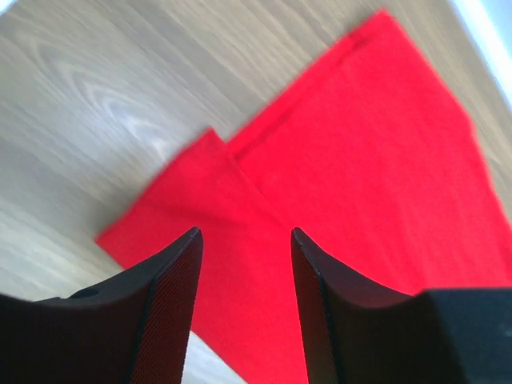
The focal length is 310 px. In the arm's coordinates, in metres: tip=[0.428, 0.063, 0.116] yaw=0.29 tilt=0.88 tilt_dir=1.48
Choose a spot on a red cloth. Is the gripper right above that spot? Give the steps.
Red cloth: pixel (363, 158)
Spot straight below the gripper: (196, 211)
Offset right in the picture ≈ 0.160 m
Offset up in the picture ≈ 0.043 m
Picture right, in the arm's axes = (cos(yaw), sin(yaw)) = (cos(0.29), sin(0.29)) = (0.958, 0.286)
Picture up, in the arm's axes = (-sin(yaw), cos(yaw)) = (-0.286, 0.958)
Move = offset right * picture right + offset up * picture up = 0.160 * (0.958, 0.286) + 0.043 * (-0.286, 0.958) = (0.141, 0.087) m
New position = tip + move = (0.428, 0.063) + (0.141, 0.087) = (0.569, 0.150) m
Distance to move = sqrt(0.141^2 + 0.087^2) = 0.166 m
Lined up (within 0.02 m)? 0.166 >= 0.02, so no
